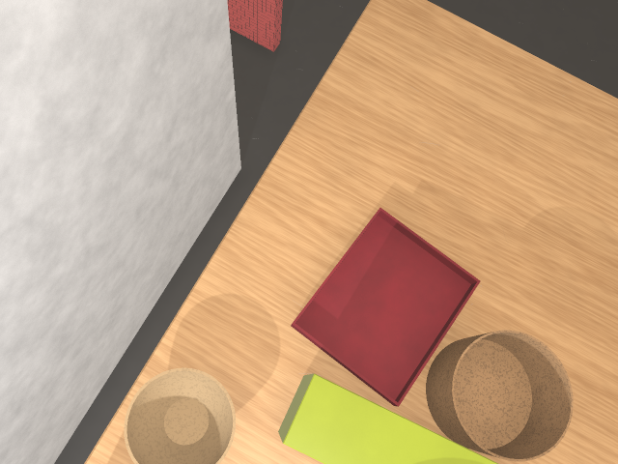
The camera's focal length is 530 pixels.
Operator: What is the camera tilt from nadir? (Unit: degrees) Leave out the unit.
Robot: 17
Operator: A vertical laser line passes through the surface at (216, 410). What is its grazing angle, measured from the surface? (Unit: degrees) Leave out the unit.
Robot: 35
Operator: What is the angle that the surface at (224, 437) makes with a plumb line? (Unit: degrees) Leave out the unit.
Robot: 28
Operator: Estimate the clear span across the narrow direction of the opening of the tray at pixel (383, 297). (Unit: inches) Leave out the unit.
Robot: 5
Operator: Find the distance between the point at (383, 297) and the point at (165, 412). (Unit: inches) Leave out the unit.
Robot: 10
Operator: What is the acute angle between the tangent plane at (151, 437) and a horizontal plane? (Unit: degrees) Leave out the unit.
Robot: 55
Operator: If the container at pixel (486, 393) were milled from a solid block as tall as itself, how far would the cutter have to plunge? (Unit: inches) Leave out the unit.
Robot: 3
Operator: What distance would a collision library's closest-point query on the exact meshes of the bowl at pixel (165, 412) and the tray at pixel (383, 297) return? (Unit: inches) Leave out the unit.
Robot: 4
